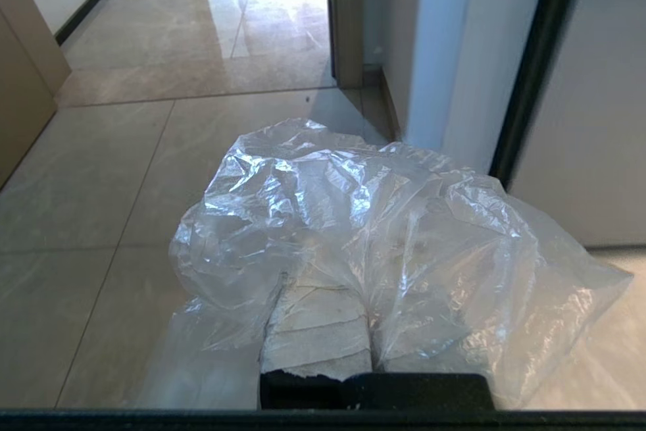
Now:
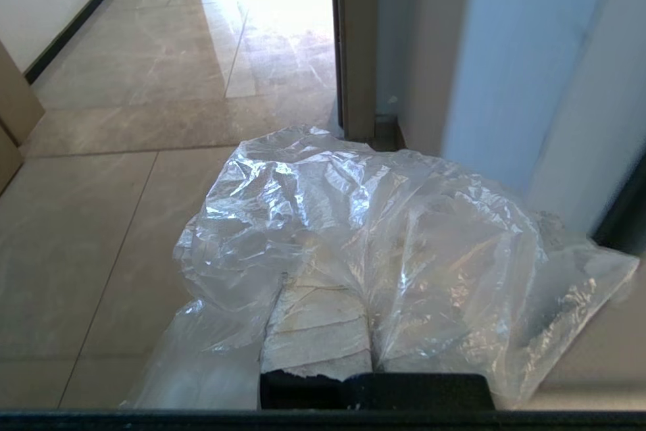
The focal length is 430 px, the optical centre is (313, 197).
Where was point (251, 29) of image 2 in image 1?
[253, 3]
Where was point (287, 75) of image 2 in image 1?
[286, 39]
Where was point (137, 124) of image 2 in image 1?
[154, 80]
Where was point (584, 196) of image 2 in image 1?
[499, 63]
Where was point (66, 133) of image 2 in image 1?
[92, 88]
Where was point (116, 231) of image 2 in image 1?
[142, 159]
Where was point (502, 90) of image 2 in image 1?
out of view
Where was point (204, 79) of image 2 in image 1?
[213, 44]
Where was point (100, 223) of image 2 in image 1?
[128, 154]
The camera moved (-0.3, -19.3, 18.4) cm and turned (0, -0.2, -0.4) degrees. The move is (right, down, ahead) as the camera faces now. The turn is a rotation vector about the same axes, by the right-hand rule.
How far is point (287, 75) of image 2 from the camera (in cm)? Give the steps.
In image 1: (286, 39)
Lens distortion: small
Without the rotation = (286, 39) rotated by (0, 0.2, 0.4) degrees = (289, 39)
Disparity in y = 39 - 75 = -36 px
Pixels from centre = 39 - 197 = -158 px
Depth = (focal length * move down - pixels from centre * move ahead) / disparity = (430 * (-19.3) - (-158) * 18.4) / (-36) = (-8299 - (-2907.2)) / (-36) = -5391.8 / (-36) = 149.8 cm
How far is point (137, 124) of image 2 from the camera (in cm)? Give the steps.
In image 1: (154, 80)
Lens distortion: small
Without the rotation = (154, 80) rotated by (0, 0.2, 0.4) degrees = (157, 79)
Disparity in y = 79 - 124 = -45 px
Pixels from centre = 79 - 197 = -118 px
Depth = (focal length * move down - pixels from centre * move ahead) / disparity = (430 * (-19.3) - (-118) * 18.4) / (-45) = (-8299 - (-2171.2)) / (-45) = -6127.8 / (-45) = 136.2 cm
